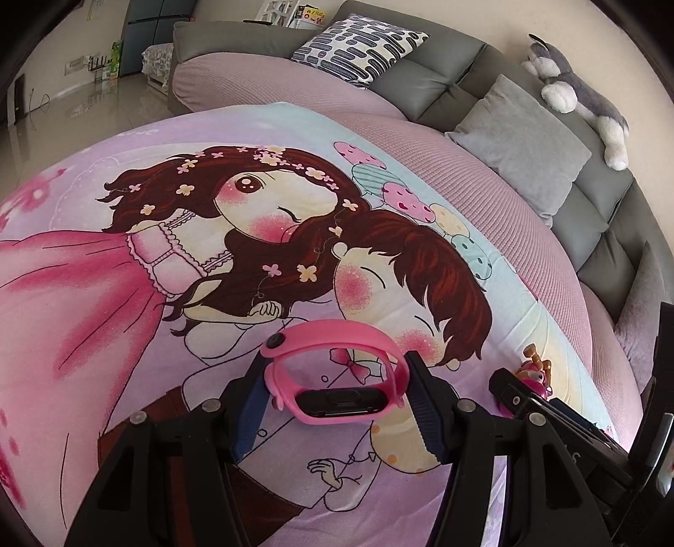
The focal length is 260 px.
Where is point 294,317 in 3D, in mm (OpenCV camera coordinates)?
(-23, 15, 139)

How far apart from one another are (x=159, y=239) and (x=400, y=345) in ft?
0.533

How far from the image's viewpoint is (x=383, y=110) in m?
0.624

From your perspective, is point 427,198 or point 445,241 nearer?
point 445,241

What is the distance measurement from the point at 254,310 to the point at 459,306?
149 millimetres

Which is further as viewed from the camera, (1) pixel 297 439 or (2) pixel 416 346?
(2) pixel 416 346

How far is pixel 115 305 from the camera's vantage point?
0.099 m

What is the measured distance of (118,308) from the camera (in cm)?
9.9

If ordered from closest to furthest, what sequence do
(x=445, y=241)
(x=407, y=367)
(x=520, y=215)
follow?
(x=407, y=367) < (x=445, y=241) < (x=520, y=215)

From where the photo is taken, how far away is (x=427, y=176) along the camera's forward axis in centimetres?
34.6

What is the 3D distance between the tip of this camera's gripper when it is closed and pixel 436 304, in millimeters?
90

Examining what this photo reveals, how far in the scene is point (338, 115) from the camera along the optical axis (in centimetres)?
41.2

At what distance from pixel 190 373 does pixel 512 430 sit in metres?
0.132

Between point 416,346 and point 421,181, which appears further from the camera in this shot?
point 421,181

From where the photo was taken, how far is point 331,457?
0.105 metres

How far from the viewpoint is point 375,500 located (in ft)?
0.315

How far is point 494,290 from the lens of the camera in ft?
0.720

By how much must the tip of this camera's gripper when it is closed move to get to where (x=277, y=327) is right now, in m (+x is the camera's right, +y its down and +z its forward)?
(-0.030, -0.015, 0.002)

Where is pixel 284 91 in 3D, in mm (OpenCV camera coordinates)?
(-116, -454, 456)

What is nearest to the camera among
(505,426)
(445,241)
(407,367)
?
(505,426)

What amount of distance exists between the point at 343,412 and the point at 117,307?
0.125 metres

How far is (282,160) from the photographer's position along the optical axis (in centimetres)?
20.4

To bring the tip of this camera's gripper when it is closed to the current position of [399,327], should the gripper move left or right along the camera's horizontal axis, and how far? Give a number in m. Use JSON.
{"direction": "right", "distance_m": 0.040}

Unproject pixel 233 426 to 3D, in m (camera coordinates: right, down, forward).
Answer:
(-0.031, 0.041, 0.066)

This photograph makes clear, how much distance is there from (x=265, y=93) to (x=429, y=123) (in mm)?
585

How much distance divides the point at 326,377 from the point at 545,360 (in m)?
0.194

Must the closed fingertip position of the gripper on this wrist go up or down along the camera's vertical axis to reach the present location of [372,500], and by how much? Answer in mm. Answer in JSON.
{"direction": "down", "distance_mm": 70}
